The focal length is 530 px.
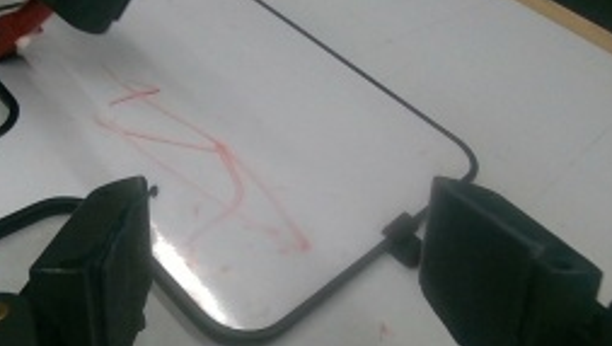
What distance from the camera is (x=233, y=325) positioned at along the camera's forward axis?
0.516 ft

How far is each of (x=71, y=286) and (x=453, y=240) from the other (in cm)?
6.5

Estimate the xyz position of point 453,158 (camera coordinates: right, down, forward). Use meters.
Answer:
(0.066, -0.006, 0.250)

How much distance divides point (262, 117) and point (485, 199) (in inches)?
5.97

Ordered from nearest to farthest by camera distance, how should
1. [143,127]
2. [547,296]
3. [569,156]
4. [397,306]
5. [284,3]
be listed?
[547,296] → [397,306] → [143,127] → [569,156] → [284,3]

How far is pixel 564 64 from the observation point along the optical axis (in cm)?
36.3

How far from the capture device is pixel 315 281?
0.582 feet

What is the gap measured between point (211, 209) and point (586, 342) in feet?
0.44

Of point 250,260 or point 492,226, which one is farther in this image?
point 250,260

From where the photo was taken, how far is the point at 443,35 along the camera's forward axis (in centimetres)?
34.9

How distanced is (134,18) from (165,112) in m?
0.07

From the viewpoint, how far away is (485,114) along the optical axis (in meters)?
0.29

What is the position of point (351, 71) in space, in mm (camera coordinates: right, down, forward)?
(23, -53, 282)

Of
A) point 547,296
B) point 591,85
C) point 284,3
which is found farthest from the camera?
point 591,85

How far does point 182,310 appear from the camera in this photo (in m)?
0.16

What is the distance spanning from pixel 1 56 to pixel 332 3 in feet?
0.66

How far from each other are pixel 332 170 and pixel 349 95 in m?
0.06

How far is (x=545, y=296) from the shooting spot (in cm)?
7.7

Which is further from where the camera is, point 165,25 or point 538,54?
point 538,54

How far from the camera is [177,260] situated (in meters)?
0.17

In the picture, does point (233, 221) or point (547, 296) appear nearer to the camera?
point (547, 296)

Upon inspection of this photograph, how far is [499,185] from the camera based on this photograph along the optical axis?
25.3 centimetres

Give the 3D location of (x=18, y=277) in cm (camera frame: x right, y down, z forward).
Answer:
(-8.8, 3.2, 15.1)
